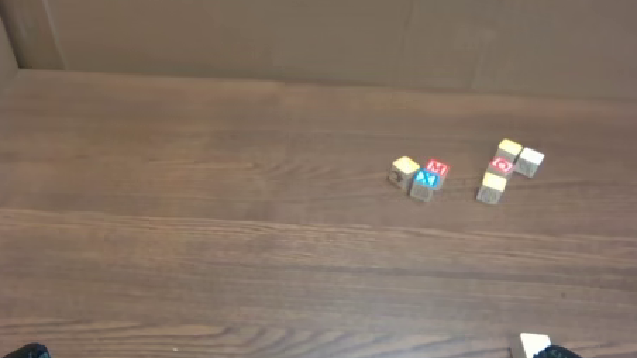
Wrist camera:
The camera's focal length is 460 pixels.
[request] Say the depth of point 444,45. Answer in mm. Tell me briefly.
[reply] Seen from the camera, point 444,45 lies at a depth of 869 mm.
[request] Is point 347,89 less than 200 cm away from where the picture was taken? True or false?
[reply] true
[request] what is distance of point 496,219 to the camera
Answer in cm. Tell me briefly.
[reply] The estimated depth of point 496,219 from the camera is 66.5 cm.
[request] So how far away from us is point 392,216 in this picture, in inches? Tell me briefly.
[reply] The estimated depth of point 392,216 from the camera is 25.5 in.
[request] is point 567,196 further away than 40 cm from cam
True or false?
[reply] true
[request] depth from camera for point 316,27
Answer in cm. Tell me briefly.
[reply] Looking through the camera, point 316,27 is about 84.1 cm away.
